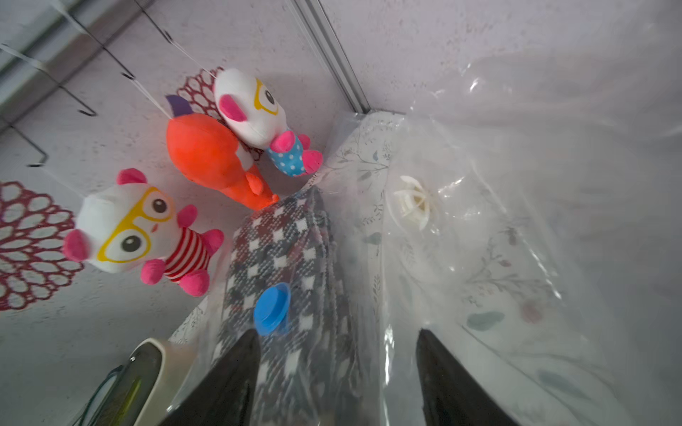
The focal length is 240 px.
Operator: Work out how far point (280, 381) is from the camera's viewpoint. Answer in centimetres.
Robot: roughly 21.6cm
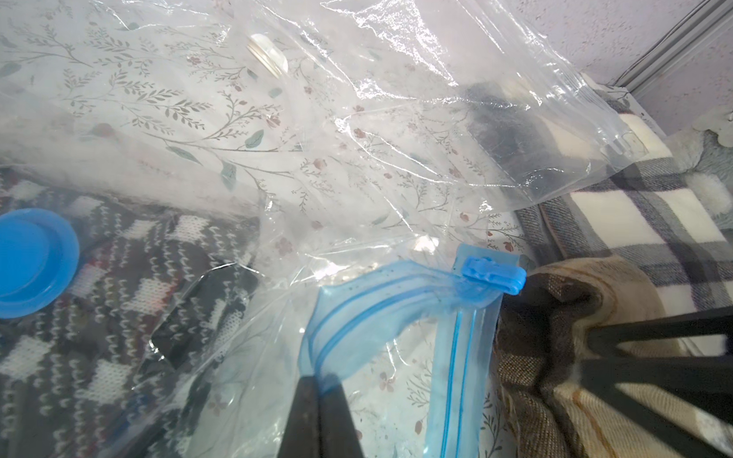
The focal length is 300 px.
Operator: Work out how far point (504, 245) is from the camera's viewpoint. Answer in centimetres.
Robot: roughly 34.0cm
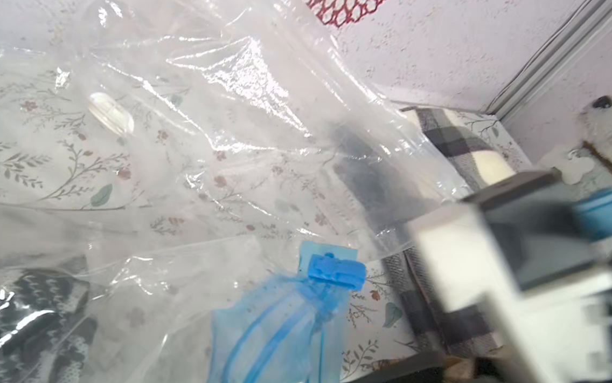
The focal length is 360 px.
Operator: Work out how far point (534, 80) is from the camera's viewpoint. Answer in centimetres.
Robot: roughly 78.3cm
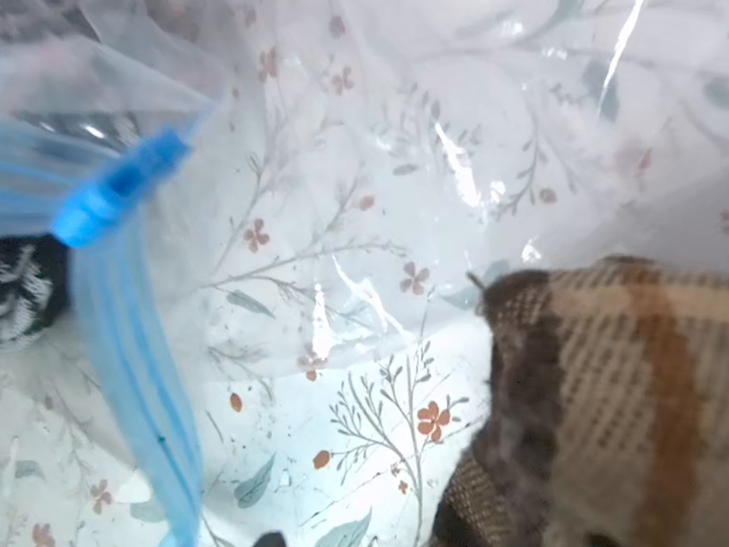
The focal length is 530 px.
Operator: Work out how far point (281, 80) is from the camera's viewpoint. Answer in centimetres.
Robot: roughly 26.2cm
